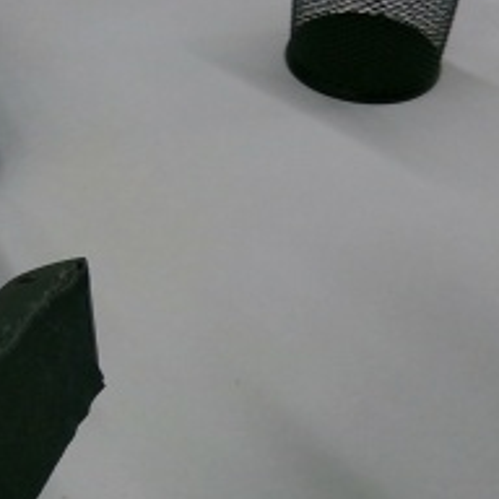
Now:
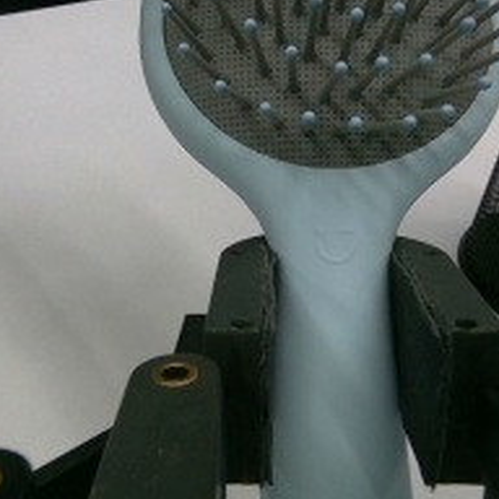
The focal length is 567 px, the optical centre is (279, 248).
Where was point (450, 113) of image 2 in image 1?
moved
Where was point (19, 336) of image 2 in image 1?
out of view
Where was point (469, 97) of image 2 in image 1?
moved
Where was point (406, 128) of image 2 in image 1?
moved
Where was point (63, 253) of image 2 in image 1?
out of view
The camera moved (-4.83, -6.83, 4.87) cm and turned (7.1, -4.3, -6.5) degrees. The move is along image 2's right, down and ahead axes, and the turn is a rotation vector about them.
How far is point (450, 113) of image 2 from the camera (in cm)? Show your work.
Same point in image 1: it moved, so can't triangulate
Depth by eye ≈ 9.5 cm
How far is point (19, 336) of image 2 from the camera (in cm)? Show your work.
Same point in image 1: out of view, so can't triangulate
Depth by eye ≈ 21.3 cm
